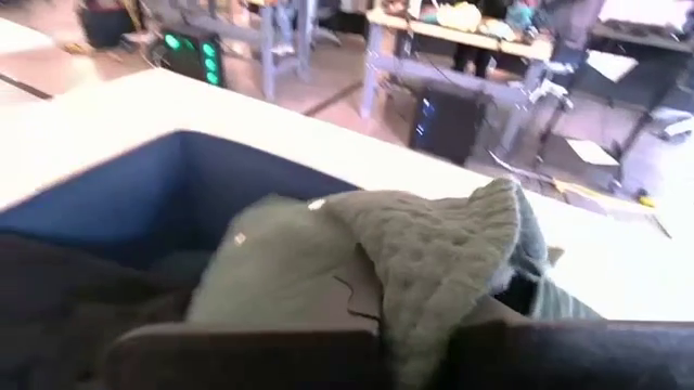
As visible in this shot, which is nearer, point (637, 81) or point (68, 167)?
point (68, 167)

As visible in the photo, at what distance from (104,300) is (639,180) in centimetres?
312.6

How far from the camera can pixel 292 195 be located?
39.0cm

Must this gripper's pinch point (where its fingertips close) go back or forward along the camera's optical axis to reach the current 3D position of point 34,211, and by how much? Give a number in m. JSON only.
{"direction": "forward", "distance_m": 0.187}

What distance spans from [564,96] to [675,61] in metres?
0.622

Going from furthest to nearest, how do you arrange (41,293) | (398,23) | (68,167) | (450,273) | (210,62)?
(210,62) > (398,23) > (68,167) > (41,293) > (450,273)

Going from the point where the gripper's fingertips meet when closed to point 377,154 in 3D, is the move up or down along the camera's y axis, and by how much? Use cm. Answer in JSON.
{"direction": "up", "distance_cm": 12.6}

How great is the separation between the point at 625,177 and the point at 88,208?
10.131 feet

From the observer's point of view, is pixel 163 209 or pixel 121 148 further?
pixel 121 148

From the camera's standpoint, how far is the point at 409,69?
2.455 m

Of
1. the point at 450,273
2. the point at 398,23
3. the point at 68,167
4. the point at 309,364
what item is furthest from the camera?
the point at 398,23

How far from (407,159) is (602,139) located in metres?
2.633

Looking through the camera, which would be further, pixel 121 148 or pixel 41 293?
pixel 121 148

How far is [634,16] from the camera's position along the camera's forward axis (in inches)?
85.42

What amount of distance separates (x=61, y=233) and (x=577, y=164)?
289.4 centimetres

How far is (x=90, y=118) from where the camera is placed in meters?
0.918

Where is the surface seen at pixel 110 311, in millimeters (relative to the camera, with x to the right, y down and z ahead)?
(-181, 88, 267)

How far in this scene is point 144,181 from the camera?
0.370 metres

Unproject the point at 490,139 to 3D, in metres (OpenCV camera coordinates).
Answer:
(1.070, -0.422, 2.599)

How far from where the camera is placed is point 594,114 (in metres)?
2.779

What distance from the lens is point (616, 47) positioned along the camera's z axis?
228.3 cm

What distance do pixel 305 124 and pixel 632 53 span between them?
8.126 feet

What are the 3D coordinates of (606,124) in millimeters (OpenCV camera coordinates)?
(2042, -566, 2731)

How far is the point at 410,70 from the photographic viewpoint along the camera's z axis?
2455mm

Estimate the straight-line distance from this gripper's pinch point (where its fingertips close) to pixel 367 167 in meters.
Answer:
0.751

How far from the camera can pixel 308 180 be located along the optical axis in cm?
37.9

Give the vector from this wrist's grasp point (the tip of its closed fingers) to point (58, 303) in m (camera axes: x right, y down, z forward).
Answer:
(-0.227, 0.063, 0.153)
